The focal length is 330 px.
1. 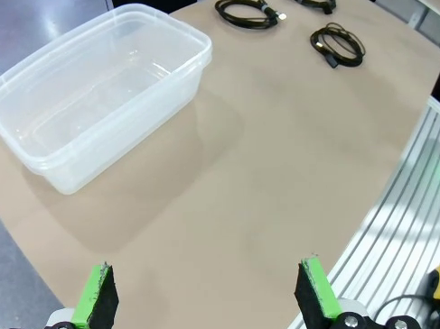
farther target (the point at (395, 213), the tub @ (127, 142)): the point at (395, 213)
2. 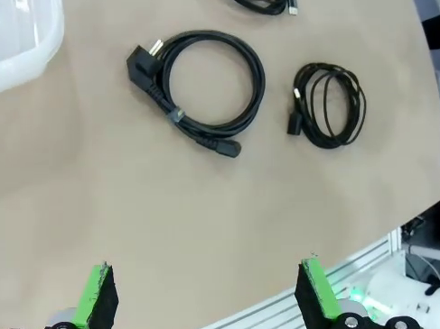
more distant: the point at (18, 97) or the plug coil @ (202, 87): the plug coil @ (202, 87)
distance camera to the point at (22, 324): 299 mm
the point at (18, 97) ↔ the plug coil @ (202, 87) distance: 223 mm
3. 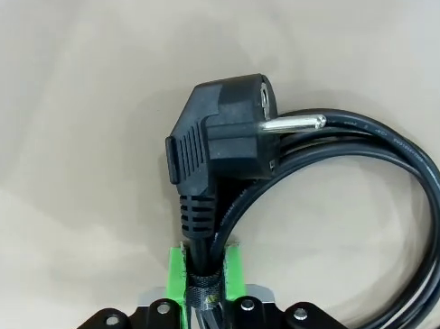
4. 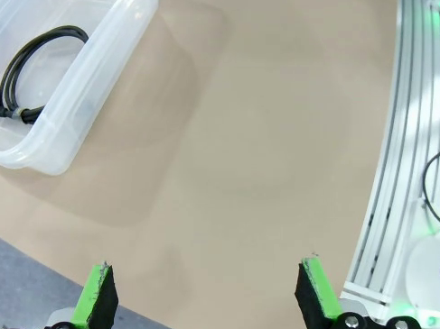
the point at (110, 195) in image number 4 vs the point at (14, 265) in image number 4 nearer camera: the point at (110, 195) in image number 4
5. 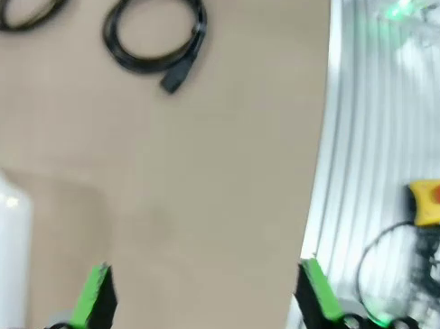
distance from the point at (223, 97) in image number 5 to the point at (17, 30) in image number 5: 336 mm
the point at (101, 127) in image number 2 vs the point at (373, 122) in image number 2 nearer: the point at (101, 127) in image number 2
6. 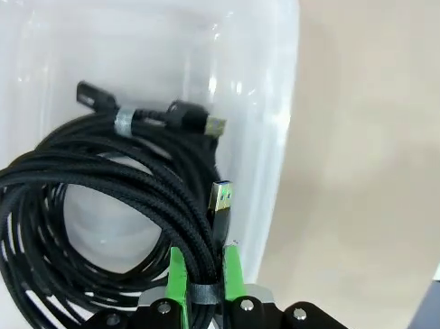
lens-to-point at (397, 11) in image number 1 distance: 2952 mm
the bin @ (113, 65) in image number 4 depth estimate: 363 mm
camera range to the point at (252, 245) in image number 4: 342 mm
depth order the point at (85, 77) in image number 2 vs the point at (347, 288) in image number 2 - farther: the point at (347, 288) in image number 2
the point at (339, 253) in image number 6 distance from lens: 333 mm
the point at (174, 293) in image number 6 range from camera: 112 mm
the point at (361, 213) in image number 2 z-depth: 528 mm
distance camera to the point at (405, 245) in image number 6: 348 mm
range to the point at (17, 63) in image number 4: 370 mm
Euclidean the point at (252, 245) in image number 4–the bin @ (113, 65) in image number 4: 262 mm
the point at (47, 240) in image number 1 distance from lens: 403 mm
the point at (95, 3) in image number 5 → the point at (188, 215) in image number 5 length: 352 mm
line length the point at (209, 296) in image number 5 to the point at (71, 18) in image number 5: 448 mm
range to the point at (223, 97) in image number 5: 421 mm
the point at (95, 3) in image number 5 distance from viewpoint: 440 mm
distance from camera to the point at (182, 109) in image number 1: 559 mm
